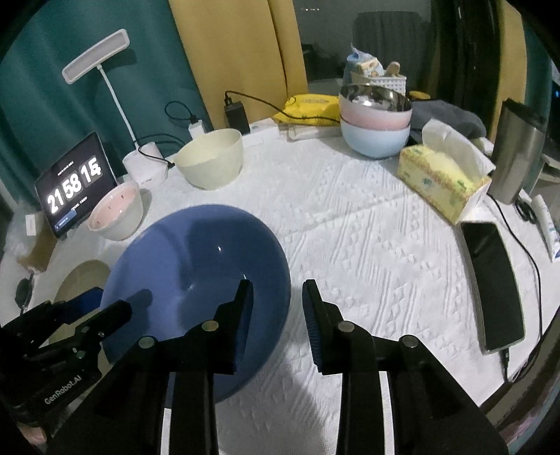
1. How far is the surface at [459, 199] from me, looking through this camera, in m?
About 0.18 m.
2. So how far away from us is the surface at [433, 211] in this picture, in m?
About 0.22 m.
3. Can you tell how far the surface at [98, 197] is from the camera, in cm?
About 37 cm.
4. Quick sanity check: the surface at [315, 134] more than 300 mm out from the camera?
Yes.
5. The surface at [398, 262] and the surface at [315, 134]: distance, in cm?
About 29 cm.
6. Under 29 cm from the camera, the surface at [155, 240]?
Yes.
